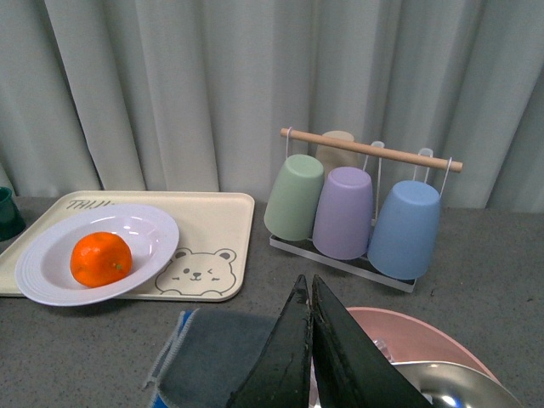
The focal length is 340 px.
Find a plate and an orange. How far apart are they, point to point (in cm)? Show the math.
Plate: at (150, 231), depth ≈ 57.1 cm
Orange: at (100, 261), depth ≈ 44.7 cm
Difference across the image ≈ 3.8 cm
Depth difference = 57.1 − 44.7 = 12.4 cm
Total distance = √(difference across the image² + depth difference²) = √(3.8² + 12.4²) = 13.0 cm
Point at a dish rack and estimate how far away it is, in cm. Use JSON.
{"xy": [359, 267], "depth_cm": 49.4}
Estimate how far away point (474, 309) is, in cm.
44.7
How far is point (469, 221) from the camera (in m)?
0.623
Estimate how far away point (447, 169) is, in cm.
41.0
